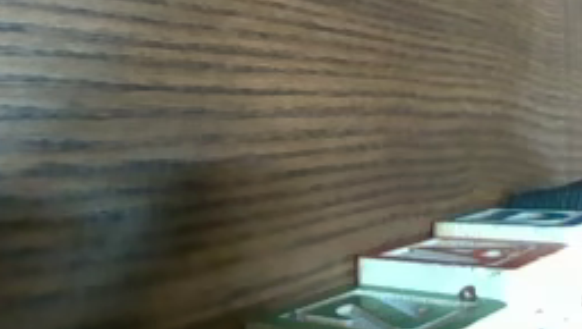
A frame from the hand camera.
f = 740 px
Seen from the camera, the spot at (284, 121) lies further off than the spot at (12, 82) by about 4 centimeters.
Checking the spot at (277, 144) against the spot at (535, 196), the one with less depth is the spot at (277, 144).
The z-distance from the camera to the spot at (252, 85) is 11 centimeters.
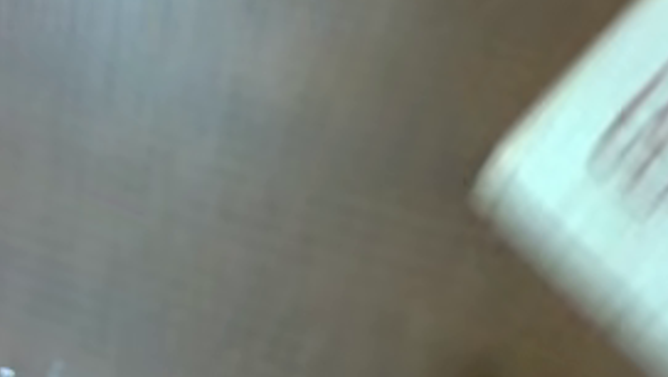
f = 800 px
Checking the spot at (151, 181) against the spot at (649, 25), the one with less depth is the spot at (649, 25).
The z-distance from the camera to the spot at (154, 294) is 12 centimeters.
